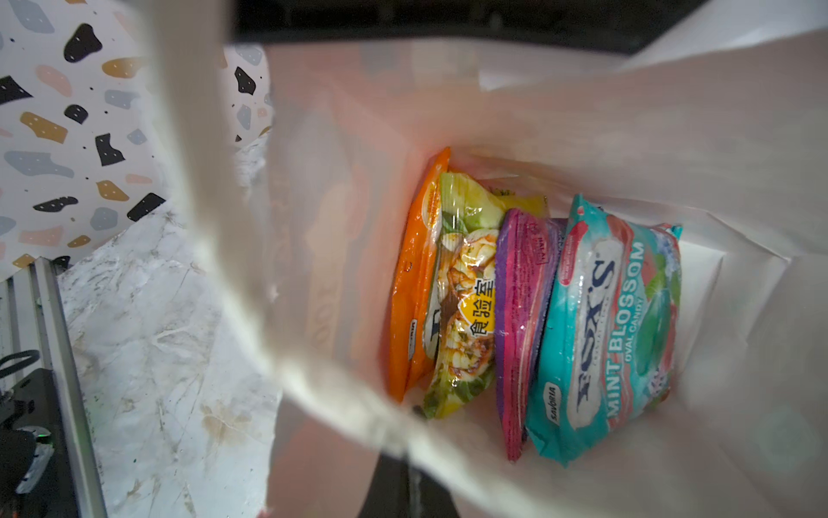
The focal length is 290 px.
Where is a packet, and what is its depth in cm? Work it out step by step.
Position in the image: (605, 365)
Edges: (586, 450), (636, 225)
Size in pixels = sqrt((636 - 586)^2 + (450 - 225)^2) = 230 px
True size: about 11.7 cm
Distance from the camera = focal length * true size / size in pixels = 290 * 11.7 / 230 = 14.8 cm
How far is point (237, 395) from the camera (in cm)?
28.1
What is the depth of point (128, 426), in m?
0.283
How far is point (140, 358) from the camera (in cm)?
32.0
